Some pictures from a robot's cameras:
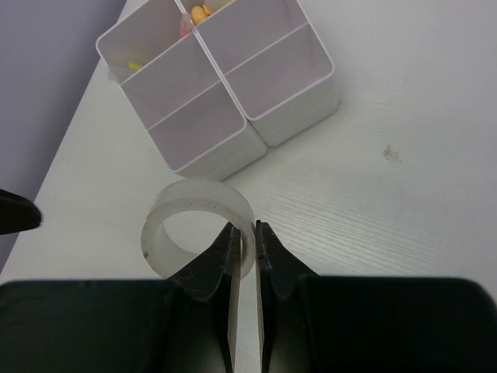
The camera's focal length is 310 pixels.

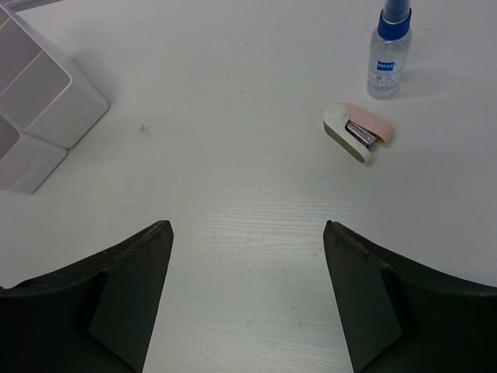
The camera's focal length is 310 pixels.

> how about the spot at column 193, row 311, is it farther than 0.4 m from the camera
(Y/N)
N
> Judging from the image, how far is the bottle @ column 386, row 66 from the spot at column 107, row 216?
0.362 m
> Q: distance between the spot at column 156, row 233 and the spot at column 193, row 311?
0.238 m
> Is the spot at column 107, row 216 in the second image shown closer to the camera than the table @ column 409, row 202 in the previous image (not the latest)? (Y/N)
N
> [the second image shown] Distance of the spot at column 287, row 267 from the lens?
0.313 m
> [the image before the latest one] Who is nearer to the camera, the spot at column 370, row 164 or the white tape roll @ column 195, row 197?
the white tape roll @ column 195, row 197
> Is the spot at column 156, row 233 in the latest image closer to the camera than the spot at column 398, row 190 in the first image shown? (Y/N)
Y
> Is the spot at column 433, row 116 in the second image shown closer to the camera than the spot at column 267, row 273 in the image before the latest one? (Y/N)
N
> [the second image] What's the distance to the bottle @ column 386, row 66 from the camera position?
0.266 m
